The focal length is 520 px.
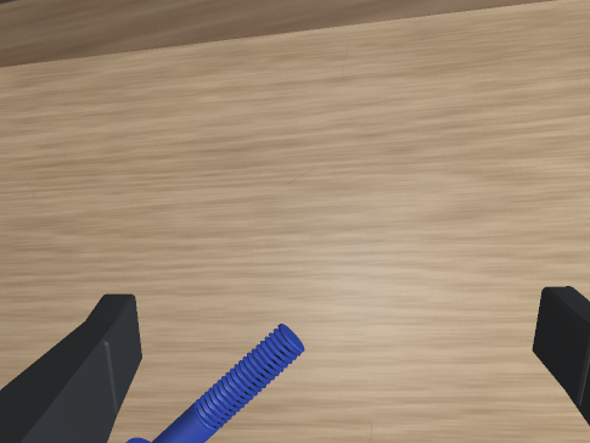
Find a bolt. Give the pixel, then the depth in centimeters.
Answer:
(225, 396), 16.1 centimeters

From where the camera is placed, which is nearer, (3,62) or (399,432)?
(399,432)

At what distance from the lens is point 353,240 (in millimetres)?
174

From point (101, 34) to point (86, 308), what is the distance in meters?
0.105

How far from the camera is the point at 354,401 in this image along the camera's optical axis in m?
0.170

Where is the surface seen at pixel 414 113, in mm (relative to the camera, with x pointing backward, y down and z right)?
(-174, -36, 40)

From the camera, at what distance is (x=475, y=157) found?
16.9cm

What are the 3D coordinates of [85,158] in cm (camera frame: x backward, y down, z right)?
(-19.6, -2.4, -8.0)

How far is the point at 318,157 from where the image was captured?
0.179 m

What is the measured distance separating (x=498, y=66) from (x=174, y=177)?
118 millimetres

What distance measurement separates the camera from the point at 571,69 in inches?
6.55

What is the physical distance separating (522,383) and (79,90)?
0.188 metres

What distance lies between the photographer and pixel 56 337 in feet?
0.629

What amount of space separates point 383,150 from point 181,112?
75 millimetres

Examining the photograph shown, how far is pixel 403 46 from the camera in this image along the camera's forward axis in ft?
0.581

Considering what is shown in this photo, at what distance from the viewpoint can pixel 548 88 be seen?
16.7cm
